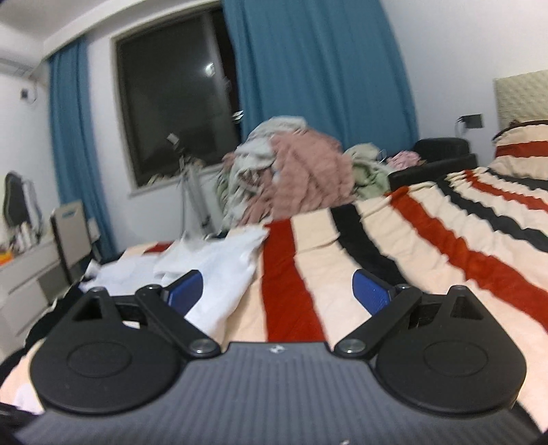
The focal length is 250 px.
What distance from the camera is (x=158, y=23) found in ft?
5.151

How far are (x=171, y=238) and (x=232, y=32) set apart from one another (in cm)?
169.7

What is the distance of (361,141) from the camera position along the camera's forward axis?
183.5 centimetres

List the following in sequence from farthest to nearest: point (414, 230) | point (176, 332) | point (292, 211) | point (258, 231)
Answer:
point (292, 211)
point (258, 231)
point (414, 230)
point (176, 332)

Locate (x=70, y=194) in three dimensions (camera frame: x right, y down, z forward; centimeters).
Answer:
(-174.2, -14.8, 160.4)

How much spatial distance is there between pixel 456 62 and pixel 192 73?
196.1 centimetres

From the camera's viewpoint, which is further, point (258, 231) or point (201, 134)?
point (201, 134)

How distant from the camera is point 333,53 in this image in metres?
1.670

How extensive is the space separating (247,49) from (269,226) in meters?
1.521

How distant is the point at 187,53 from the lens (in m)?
1.720

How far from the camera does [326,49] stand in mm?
1634

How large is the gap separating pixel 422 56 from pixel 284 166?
1.419 metres

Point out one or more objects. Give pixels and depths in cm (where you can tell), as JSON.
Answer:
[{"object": "bedspread", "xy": [427, 246], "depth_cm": 48.0}, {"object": "white dresser", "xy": [23, 270]}]

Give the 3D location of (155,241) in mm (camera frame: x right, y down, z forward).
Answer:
(-998, 231, 1891)

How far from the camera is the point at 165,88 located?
1.769 metres

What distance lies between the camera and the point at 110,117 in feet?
5.504

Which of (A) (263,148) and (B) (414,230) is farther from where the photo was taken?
(A) (263,148)

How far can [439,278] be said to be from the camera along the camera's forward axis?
36.0 centimetres
